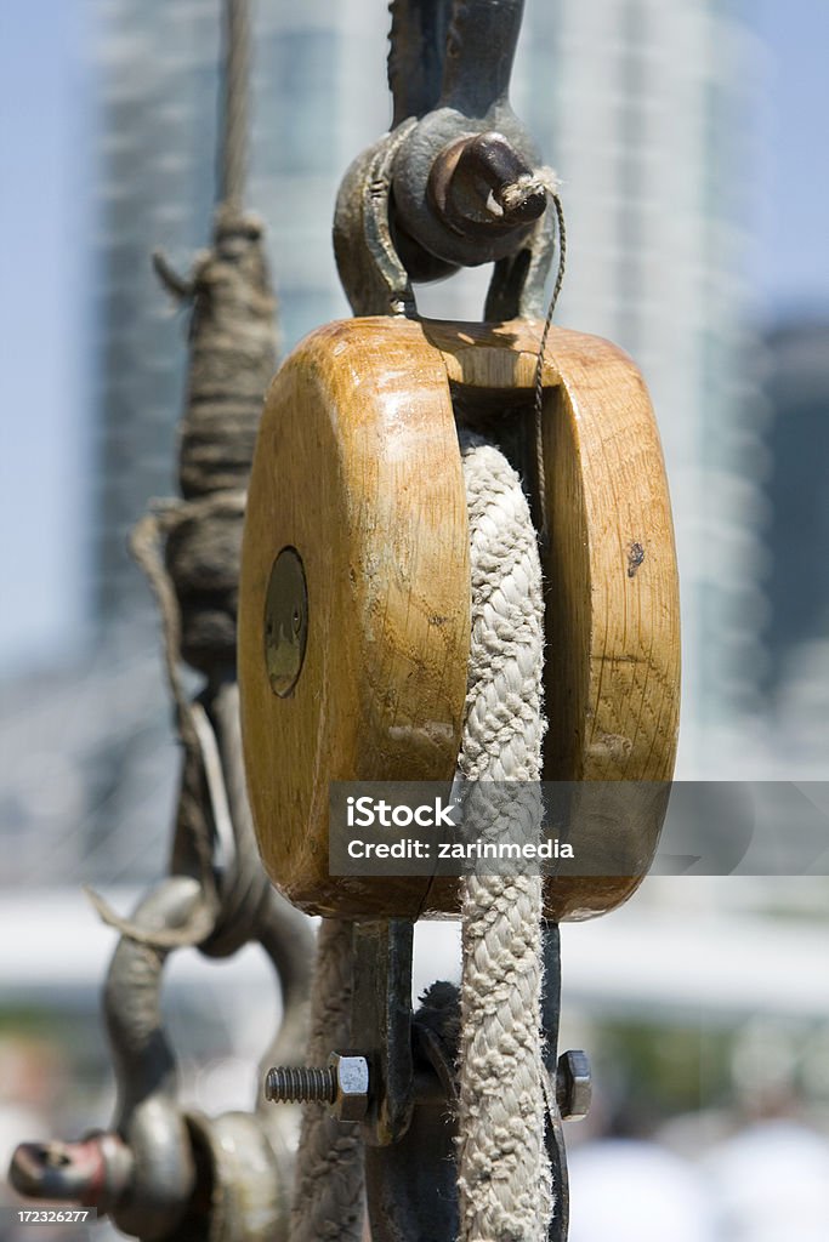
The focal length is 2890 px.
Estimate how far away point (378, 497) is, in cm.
90.4
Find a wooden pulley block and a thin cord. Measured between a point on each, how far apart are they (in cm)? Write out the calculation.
Wooden pulley block: at (408, 585), depth: about 90.0 cm
Thin cord: at (540, 374), depth: about 95.2 cm
Gap in the image plane: about 8.3 cm
Depth gap = 95.2 - 90.0 = 5.2 cm
Straight-line distance = sqrt(gap in the image plane^2 + depth gap^2) = sqrt(8.3^2 + 5.2^2) = 9.8 cm
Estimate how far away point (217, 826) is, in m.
1.245
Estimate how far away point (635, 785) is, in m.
0.937
